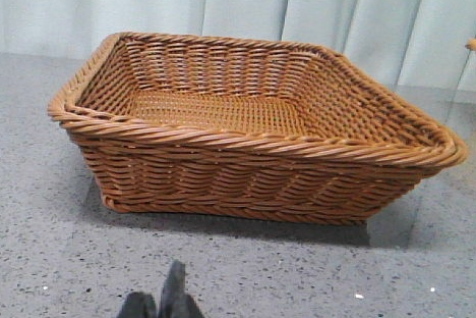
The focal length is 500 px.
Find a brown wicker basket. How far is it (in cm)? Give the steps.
Position in the image: (245, 173)
Edges: (51, 118), (462, 141)
Apparent size = √((462 − 51)² + (141 − 118)²) = 412 px
Actual size ≈ 23.2 cm
Depth = focal length × actual size / apparent size = 500 × 23.2 / 412 = 28.2 cm
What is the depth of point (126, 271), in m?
0.261
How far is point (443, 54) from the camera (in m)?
0.742
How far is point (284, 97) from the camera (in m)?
0.559
